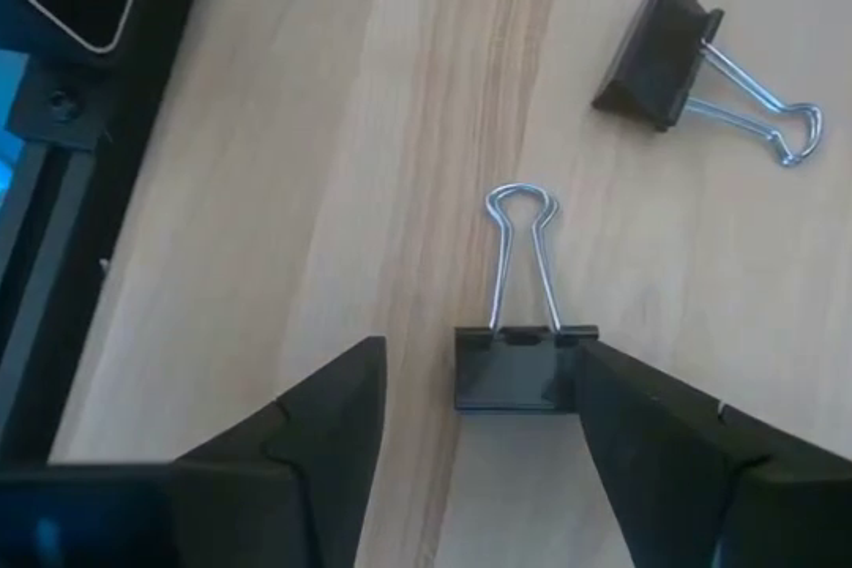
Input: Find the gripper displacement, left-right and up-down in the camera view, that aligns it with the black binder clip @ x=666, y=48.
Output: Slide 44 mm to the right and 66 mm up.
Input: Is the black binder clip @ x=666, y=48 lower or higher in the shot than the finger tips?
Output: In the shot, the black binder clip @ x=666, y=48 appears higher than the finger tips.
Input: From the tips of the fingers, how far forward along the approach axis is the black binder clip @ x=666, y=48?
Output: Around 39 mm forward.
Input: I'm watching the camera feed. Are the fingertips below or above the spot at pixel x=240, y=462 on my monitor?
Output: The fingertips appear above the spot at pixel x=240, y=462 in the shot.
